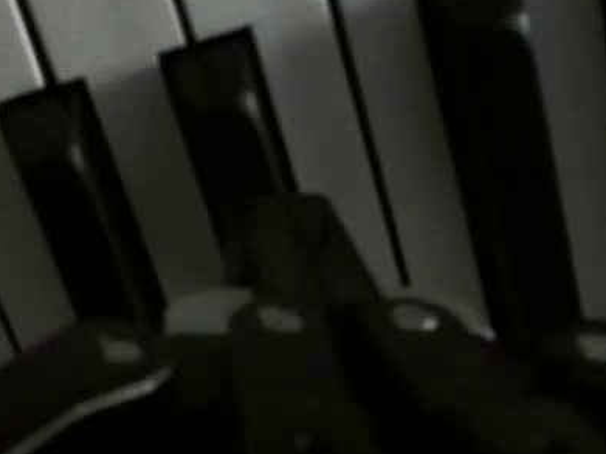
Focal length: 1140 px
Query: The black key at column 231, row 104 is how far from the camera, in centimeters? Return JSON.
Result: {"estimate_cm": 17.8}
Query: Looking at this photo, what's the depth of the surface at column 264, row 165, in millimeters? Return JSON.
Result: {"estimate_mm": 184}
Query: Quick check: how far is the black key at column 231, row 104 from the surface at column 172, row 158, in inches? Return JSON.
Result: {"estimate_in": 0.6}
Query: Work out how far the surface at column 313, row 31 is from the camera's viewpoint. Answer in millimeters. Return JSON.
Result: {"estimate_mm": 180}
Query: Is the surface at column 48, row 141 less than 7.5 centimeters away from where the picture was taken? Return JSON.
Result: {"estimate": false}
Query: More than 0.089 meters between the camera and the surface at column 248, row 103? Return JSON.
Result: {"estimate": true}
